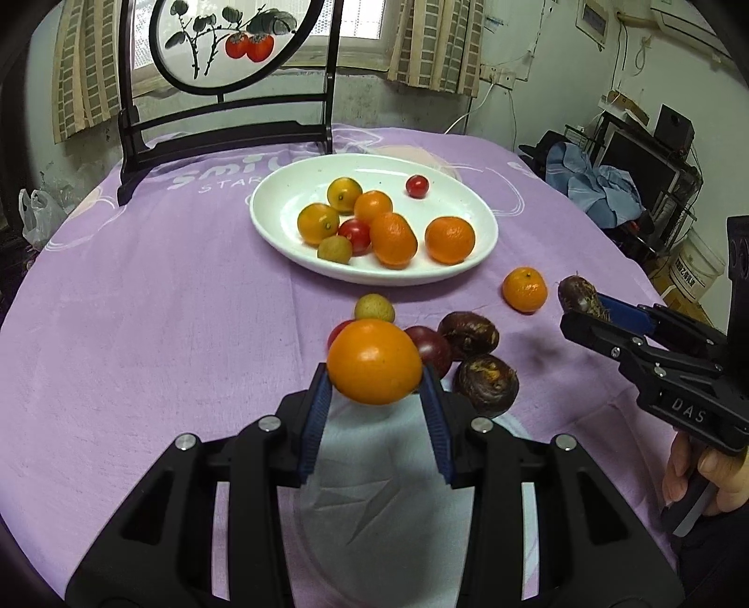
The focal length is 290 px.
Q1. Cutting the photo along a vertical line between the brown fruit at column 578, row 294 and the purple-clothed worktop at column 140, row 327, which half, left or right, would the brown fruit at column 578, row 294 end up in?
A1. right

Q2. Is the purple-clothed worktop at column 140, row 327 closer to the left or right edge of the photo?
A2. left

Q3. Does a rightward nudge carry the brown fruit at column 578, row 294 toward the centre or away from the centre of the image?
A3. away from the centre

